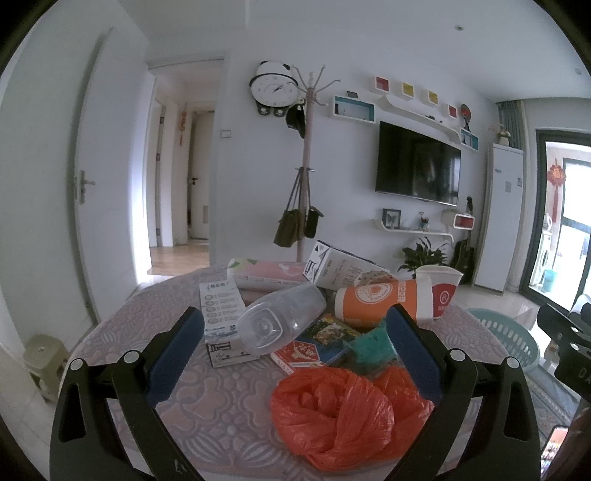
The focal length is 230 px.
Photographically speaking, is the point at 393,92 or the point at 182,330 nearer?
the point at 182,330

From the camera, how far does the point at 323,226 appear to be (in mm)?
1816

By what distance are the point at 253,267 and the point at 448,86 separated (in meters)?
2.76

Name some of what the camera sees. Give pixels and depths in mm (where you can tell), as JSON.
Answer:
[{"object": "milk carton", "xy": [344, 266], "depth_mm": 296}, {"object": "clear plastic bottle", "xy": [284, 318]}, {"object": "pink patterned cloth", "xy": [207, 414], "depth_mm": 142}, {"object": "red card pack", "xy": [307, 352], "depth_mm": 215}, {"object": "teal crumpled wrapper", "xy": [369, 348], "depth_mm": 200}, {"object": "white leaflet box", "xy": [222, 326], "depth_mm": 215}]

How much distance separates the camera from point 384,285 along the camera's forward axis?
0.26 metres

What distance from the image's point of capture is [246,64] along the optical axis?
1365 millimetres

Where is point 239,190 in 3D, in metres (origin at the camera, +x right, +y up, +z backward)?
(-0.424, 0.413, -1.656)

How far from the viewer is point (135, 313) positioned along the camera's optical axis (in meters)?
0.26

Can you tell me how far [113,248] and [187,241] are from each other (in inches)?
72.04

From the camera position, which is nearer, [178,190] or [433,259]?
[433,259]

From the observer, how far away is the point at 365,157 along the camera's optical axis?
1701 mm

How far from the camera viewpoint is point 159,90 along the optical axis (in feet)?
5.99

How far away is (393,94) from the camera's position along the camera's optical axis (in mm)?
1562

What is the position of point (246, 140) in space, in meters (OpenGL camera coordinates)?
(-0.365, 0.790, -1.555)

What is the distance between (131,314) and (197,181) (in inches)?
120.88

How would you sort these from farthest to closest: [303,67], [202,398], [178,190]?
1. [178,190]
2. [303,67]
3. [202,398]

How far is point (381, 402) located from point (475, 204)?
2863 mm

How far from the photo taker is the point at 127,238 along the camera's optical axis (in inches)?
59.06
